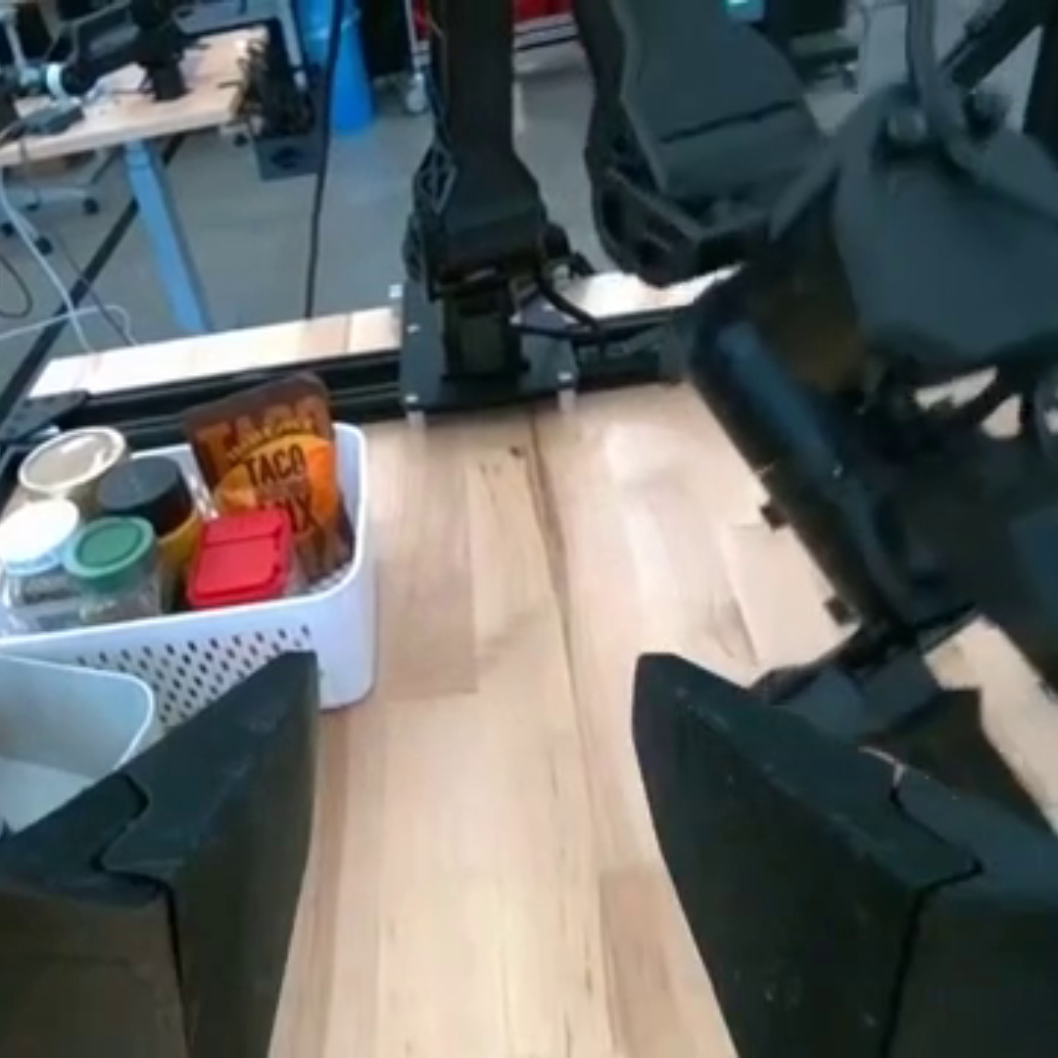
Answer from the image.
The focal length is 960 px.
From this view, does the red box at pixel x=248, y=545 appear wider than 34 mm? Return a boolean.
true

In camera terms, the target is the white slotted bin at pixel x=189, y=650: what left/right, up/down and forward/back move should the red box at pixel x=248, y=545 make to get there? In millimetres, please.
left: 25 mm, then down: 50 mm, then back: 17 mm

